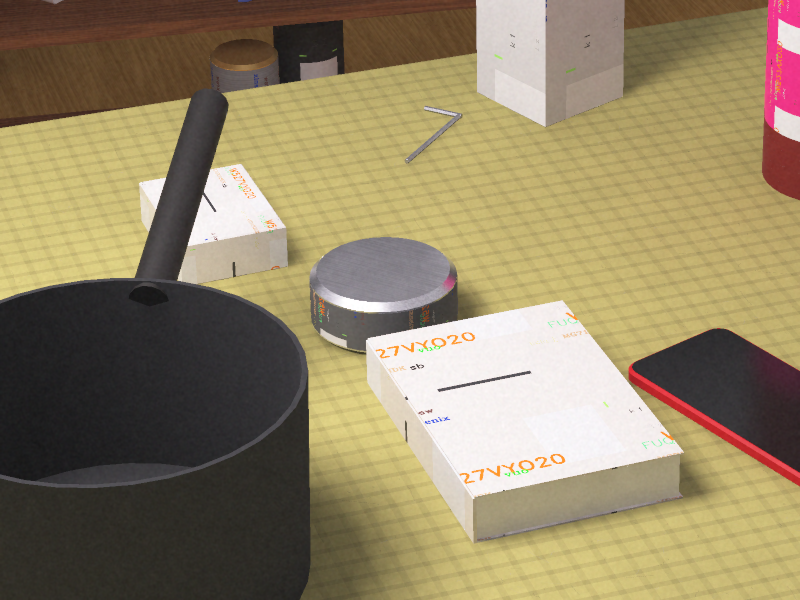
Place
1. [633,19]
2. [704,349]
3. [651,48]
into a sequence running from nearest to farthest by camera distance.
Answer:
1. [704,349]
2. [651,48]
3. [633,19]

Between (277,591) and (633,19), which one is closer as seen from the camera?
(277,591)

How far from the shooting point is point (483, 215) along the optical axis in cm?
192.9

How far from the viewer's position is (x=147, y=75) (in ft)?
13.292

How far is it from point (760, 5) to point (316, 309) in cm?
249.3

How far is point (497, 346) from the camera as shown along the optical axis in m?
1.735

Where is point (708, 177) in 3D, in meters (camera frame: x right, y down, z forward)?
(0.193, -0.077, 1.966)

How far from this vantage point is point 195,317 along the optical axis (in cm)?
163.4

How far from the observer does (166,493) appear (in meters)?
1.472

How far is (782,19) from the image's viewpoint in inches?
74.48

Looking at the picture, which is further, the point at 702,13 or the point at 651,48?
the point at 702,13

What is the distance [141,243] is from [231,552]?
434mm

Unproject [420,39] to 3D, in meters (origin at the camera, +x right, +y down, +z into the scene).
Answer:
(0.027, -0.343, 4.128)

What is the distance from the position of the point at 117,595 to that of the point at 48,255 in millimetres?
442

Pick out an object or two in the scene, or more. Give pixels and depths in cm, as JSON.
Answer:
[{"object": "hex key", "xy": [437, 133], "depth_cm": 202.1}, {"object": "can", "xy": [380, 290], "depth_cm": 178.0}]

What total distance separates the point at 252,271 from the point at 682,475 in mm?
330

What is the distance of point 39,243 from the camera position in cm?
191.1

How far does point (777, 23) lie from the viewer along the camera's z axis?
1898 mm
